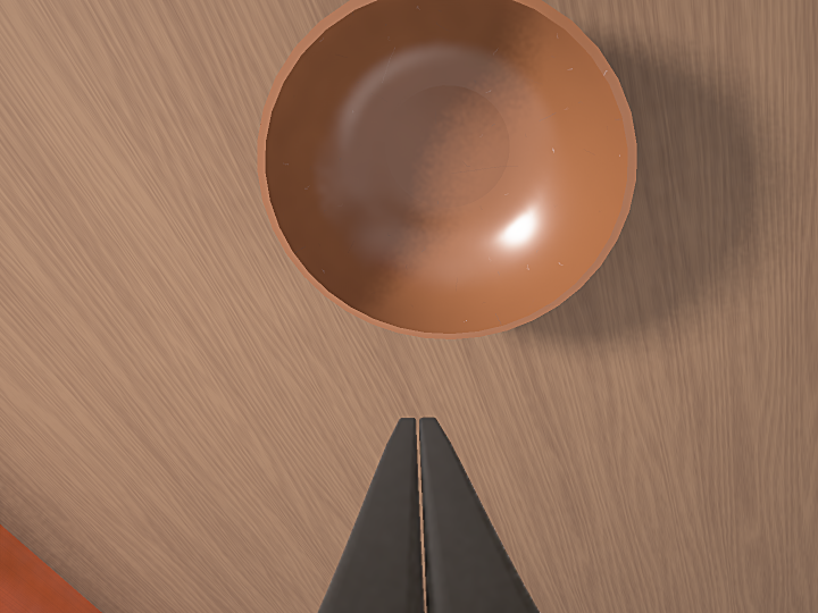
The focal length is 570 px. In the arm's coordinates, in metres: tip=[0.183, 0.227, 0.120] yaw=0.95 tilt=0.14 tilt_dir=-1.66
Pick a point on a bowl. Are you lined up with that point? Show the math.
Bowl: pixel (447, 162)
Going straight down, the gripper lands at: (449, 180)
Error right in the image ≈ -0.001 m
Error up in the image ≈ 0.008 m
Image right, in the arm's axes = (cos(yaw), sin(yaw)) = (cos(0.95), sin(0.95)) = (0.582, 0.813)
Image up, in the arm's axes = (-sin(yaw), cos(yaw)) = (-0.813, 0.582)
Move = error right · image right + error up · image up = -0.001 · (0.582, 0.813) + 0.008 · (-0.813, 0.582) = (-0.007, 0.004) m
Goal = tip + move = (0.183, 0.227) + (-0.007, 0.004) = (0.176, 0.231) m
Distance to move = √((-0.007)² + 0.004²) = 0.008 m
Lined up (within 0.02 m)? 0.008 < 0.02, so yes
